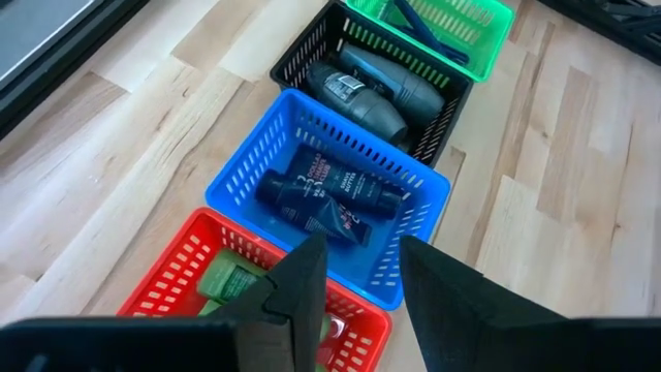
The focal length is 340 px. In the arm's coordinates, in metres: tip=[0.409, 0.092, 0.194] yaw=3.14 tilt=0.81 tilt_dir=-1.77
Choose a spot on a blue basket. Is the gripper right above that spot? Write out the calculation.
Blue basket: at (300, 122)
Spot straight below the gripper: (302, 306)
Gap right in the picture: about -0.012 m
Gap up in the picture: about 0.146 m
Picture right, in the arm's axes = (cos(yaw), sin(yaw)) = (cos(3.14), sin(3.14)) = (-1.000, 0.002)
Picture up, in the arm's axes = (-sin(yaw), cos(yaw)) = (-0.002, -1.000)
Move = gap right * picture right + gap up * picture up = -0.012 * (-1.000, 0.002) + 0.146 * (-0.002, -1.000) = (0.012, -0.146) m
Goal = tip + move = (0.409, 0.092) + (0.012, -0.146) = (0.421, -0.054) m
Length of the move = sqrt(0.012^2 + (-0.146)^2) = 0.146 m
Lined up (within 0.02 m)? 0.146 >= 0.02, so no
